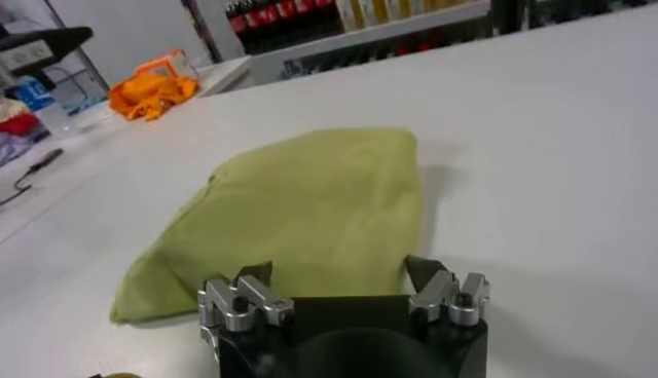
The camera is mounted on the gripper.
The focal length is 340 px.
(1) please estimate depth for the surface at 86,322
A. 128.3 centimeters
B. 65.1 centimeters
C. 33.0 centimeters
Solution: C
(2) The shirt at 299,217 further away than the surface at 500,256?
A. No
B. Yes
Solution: B
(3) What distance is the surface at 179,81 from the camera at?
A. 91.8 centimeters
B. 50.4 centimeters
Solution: A
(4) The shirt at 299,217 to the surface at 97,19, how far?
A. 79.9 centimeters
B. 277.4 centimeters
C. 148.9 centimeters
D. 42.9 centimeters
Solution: B
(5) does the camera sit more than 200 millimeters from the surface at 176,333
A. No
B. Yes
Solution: B
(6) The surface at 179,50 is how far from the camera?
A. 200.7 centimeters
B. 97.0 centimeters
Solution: B
